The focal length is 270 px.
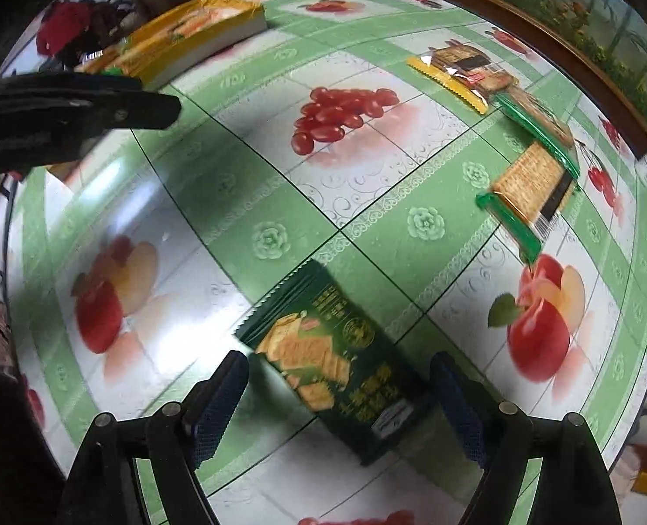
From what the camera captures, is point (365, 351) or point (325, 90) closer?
point (365, 351)

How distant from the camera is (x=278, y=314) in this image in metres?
0.125

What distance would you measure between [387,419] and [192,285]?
12.0cm

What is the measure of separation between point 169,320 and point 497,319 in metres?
0.177

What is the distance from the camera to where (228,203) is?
0.475 feet

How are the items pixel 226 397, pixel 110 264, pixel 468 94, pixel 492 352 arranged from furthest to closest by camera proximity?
pixel 468 94, pixel 110 264, pixel 492 352, pixel 226 397

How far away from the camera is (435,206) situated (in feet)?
0.463

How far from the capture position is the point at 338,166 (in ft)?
0.490

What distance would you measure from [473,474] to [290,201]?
18.4cm

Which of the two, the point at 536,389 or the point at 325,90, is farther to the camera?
the point at 325,90

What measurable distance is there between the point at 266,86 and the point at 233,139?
6.3cm

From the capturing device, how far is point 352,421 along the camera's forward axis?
0.108 m

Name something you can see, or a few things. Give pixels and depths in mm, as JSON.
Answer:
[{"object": "dark green cracker packet", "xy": [334, 355], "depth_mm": 118}]

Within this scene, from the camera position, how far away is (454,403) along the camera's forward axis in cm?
7.9

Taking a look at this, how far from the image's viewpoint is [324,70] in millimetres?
183

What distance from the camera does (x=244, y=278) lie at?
0.131 meters

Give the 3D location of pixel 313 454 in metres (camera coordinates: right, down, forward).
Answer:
(-0.006, 0.091, 0.104)

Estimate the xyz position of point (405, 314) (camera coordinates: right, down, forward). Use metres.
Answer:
(0.040, 0.025, 0.123)
